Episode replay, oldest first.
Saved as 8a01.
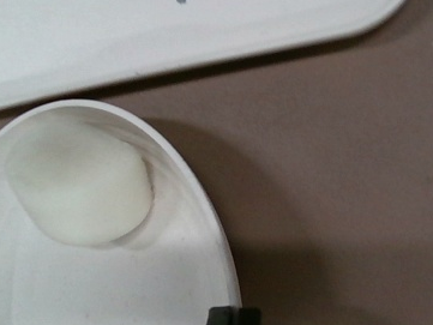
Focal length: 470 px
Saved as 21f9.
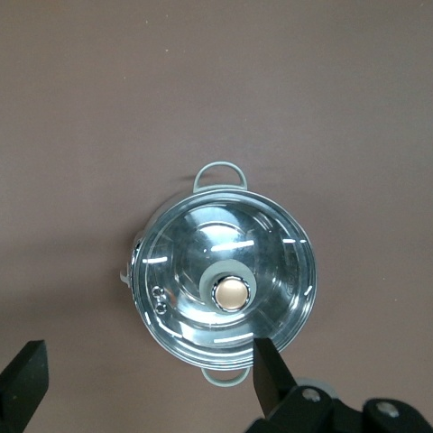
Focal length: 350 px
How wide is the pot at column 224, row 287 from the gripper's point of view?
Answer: 25.0 centimetres.
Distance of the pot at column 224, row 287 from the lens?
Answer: 41.0 centimetres.
